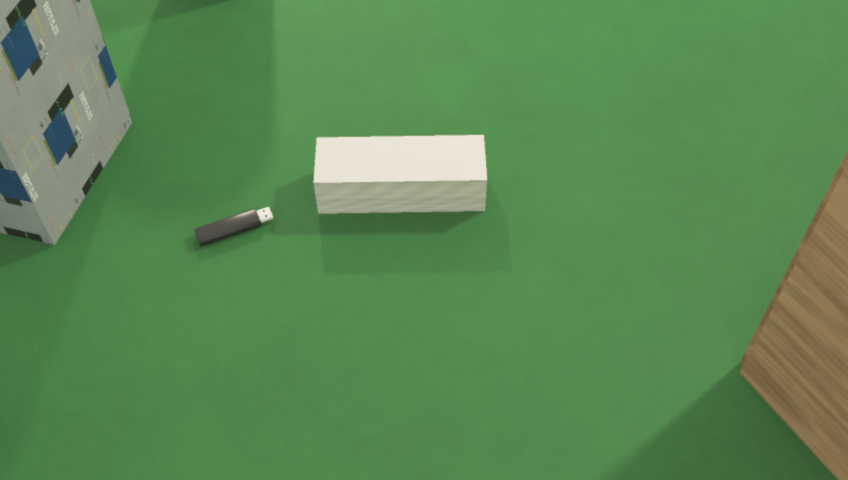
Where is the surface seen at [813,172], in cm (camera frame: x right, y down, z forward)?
(21.0, -3.6, 51.6)

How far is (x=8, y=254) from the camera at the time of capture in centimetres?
48.6

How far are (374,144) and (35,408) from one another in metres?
0.206

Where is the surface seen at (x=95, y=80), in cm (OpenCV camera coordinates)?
(-16.9, -8.2, 49.4)

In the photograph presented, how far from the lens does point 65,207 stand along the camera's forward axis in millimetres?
491

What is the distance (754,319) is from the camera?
46.0 centimetres

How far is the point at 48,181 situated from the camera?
471 millimetres

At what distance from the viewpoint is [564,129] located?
537 mm

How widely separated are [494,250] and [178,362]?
0.537ft

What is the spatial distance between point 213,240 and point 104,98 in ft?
0.326

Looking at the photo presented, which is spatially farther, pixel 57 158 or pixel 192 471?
pixel 57 158

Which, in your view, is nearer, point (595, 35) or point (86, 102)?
point (86, 102)

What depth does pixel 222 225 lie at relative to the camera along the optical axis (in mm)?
489

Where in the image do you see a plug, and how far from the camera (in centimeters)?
[232, 226], 48.9 centimeters

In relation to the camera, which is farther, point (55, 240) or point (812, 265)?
point (55, 240)

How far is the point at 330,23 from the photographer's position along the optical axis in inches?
23.34

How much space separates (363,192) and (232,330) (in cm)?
9.6

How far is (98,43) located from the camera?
48.9cm
